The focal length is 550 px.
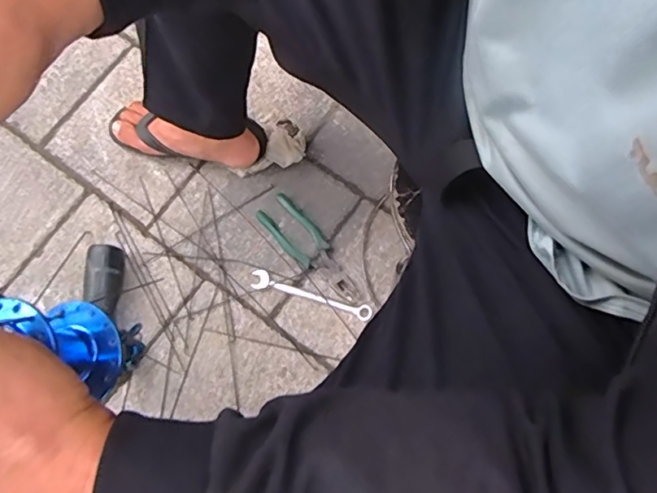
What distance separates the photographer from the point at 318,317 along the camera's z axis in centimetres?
83.8

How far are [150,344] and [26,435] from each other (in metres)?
0.623

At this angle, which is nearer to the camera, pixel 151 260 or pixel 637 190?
pixel 637 190

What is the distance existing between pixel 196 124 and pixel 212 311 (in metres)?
0.280

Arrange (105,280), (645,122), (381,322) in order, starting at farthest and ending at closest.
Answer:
(105,280), (381,322), (645,122)

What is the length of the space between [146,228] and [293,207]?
24.1 cm

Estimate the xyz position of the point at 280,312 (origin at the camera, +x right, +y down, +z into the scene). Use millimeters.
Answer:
(-74, 101, 842)

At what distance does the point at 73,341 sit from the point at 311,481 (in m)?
0.184

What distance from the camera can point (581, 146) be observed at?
27.4 centimetres

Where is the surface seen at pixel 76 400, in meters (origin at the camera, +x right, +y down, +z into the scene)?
(-0.114, 0.070, 0.250)

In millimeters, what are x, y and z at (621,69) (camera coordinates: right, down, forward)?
(126, -76, 238)

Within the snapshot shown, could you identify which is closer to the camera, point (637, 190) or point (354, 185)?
point (637, 190)

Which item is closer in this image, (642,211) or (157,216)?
(642,211)

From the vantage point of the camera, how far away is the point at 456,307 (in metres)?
0.377

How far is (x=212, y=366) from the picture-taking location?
2.715ft

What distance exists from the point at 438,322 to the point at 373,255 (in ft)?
1.605

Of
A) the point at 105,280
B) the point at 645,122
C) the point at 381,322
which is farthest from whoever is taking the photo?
the point at 105,280

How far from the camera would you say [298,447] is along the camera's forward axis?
25.3 cm

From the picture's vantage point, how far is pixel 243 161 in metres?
0.854

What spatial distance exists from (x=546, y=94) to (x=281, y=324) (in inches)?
23.98

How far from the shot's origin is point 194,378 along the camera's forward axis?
2.693ft

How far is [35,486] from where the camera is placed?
23.8 centimetres

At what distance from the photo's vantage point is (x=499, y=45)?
0.308m
